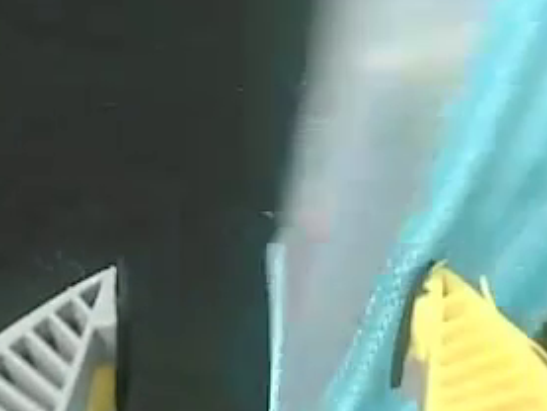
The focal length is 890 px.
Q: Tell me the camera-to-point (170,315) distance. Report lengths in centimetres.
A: 38.4 cm.
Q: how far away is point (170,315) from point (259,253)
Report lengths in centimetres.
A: 5.2 cm.
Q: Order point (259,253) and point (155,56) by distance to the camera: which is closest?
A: Point (259,253).
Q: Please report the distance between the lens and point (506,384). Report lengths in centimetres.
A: 11.7 cm.
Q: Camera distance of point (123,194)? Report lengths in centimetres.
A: 43.6 cm.
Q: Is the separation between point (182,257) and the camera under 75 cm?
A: Yes.
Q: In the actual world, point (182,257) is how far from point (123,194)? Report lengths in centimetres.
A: 5.2 cm.
